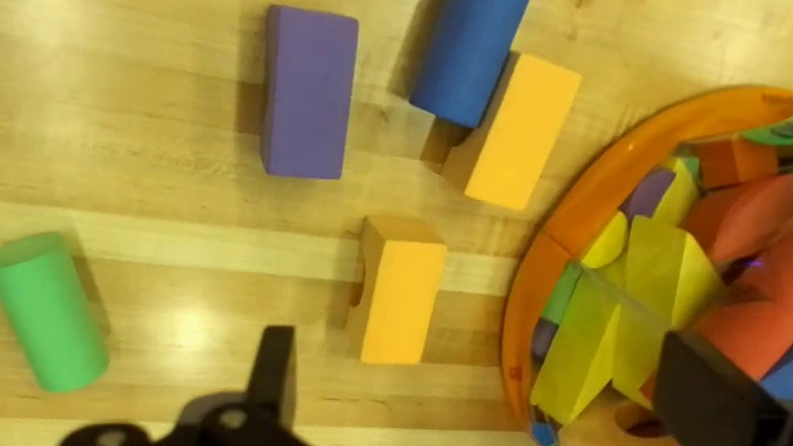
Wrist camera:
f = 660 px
1. check: width of the yellow-orange block at (403, 246) < 0.03 m? (Y/N)
N
2. check: width of the orange block at (732, 222) < 0.018 m? (Y/N)
N
3. How long is the yellow-orange block at (403, 246) in reality, in metres?
0.084 m
